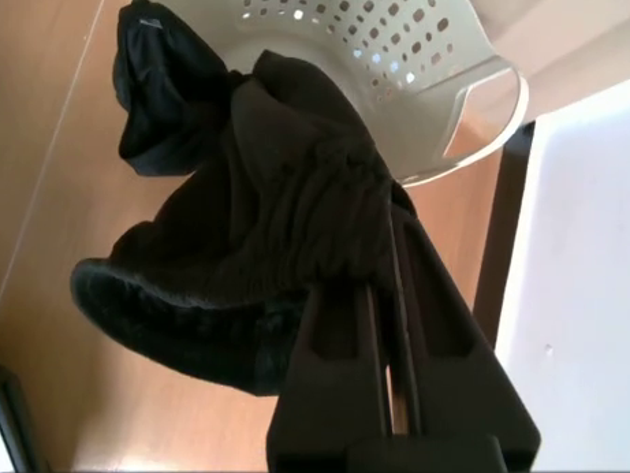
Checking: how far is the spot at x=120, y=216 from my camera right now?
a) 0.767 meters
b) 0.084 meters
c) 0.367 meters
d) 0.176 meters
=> a) 0.767 meters
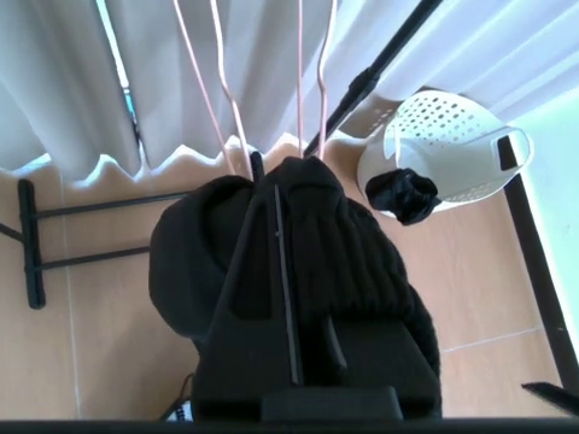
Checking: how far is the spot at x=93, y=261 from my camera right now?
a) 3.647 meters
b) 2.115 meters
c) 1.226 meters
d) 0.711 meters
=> c) 1.226 meters
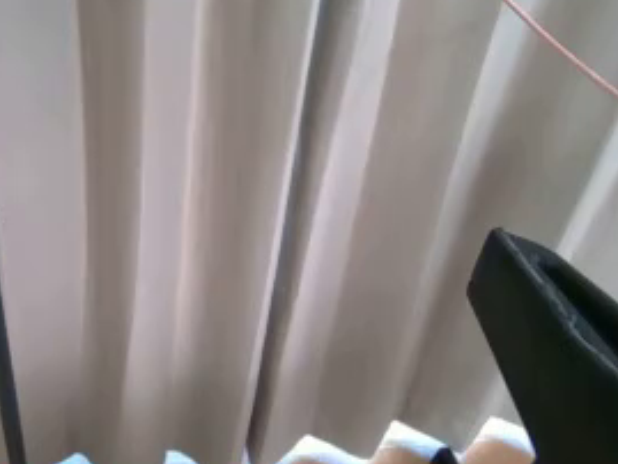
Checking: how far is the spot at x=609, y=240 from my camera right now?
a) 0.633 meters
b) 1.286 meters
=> b) 1.286 meters
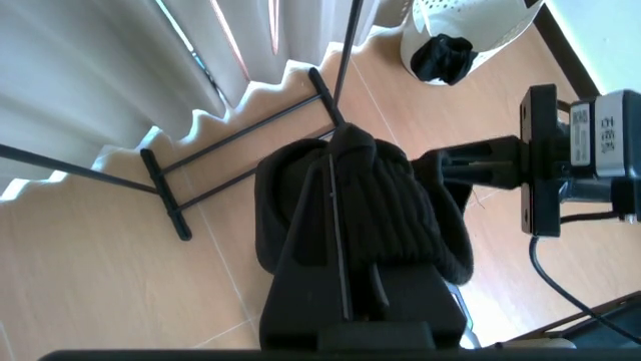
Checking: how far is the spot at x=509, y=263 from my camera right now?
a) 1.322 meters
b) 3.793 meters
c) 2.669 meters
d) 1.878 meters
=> a) 1.322 meters
